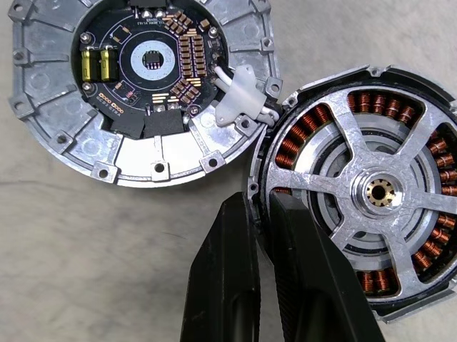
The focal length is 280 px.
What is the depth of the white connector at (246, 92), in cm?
10.1
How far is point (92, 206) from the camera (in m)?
0.105
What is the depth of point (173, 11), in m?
0.107
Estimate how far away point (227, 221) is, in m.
0.076
